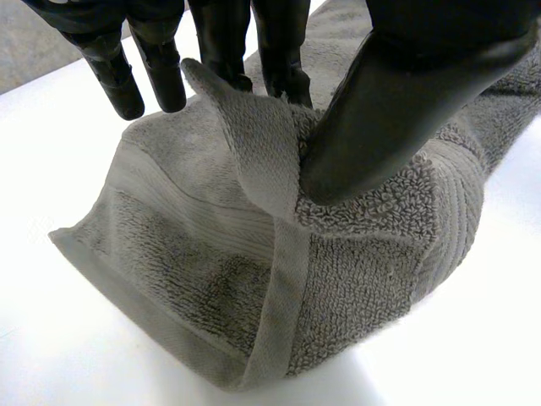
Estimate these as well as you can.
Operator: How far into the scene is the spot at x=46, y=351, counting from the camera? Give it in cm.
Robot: 20.0
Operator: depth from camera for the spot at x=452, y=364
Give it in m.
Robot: 0.147
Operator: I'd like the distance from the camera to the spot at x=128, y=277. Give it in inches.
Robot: 8.0
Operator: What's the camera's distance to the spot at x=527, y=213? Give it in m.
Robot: 0.183
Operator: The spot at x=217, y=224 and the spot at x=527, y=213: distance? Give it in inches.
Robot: 7.1
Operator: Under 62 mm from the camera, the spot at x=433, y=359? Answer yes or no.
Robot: No.
